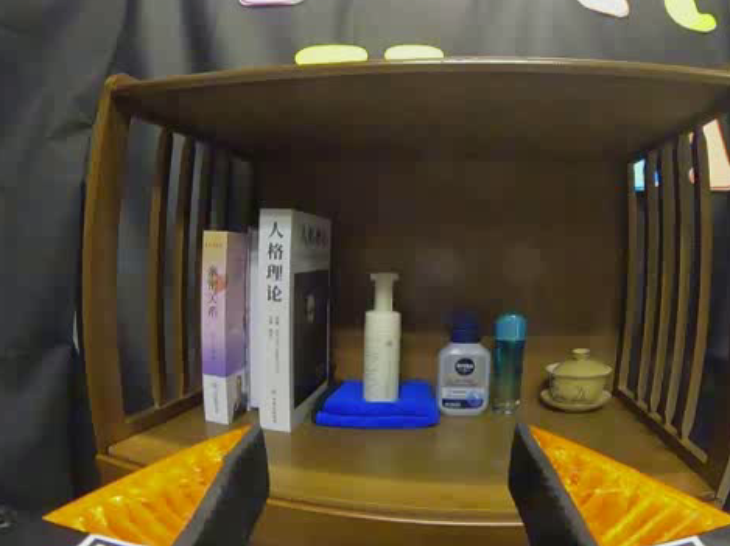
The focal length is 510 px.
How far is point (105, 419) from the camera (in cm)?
37.9
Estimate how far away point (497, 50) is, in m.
1.10
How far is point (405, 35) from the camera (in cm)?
109.5
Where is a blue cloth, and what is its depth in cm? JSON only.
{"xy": [346, 411], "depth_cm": 52.3}
